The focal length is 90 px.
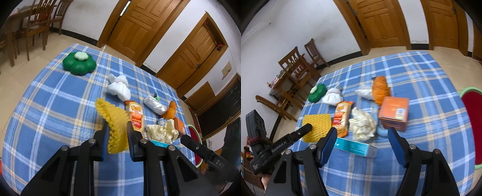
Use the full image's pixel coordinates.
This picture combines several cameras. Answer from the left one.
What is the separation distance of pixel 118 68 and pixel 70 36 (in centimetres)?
200.5

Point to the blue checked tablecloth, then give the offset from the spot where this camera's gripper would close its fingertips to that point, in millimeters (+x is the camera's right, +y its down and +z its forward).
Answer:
(52,105), offset (-126, -23, 13)

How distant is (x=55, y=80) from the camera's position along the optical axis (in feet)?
0.57

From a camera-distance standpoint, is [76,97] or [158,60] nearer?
[76,97]

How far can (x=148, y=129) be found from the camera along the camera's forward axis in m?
0.20

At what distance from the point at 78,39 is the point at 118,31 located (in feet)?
2.85

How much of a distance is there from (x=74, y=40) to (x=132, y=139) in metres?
2.06

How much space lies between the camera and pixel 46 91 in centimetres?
14.9

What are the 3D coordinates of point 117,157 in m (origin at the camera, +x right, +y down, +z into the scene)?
(-0.003, 0.104, 0.144)

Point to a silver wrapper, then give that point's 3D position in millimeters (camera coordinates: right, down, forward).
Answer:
[155, 105], at (99, 14, 242)

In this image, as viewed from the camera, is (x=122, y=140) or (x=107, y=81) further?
(x=107, y=81)

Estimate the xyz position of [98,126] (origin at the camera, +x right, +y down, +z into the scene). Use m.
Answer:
(-0.039, 0.050, 0.166)

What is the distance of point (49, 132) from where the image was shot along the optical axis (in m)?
0.12

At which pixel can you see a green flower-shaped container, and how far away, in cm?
[79,63], 20.4 cm

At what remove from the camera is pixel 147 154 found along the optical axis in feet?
0.20

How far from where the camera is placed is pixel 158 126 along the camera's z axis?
7.44 inches

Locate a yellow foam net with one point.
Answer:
(116, 119)

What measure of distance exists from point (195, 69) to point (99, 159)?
8.486 ft

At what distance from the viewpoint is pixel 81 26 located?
4.271ft

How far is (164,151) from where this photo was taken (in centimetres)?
6.6
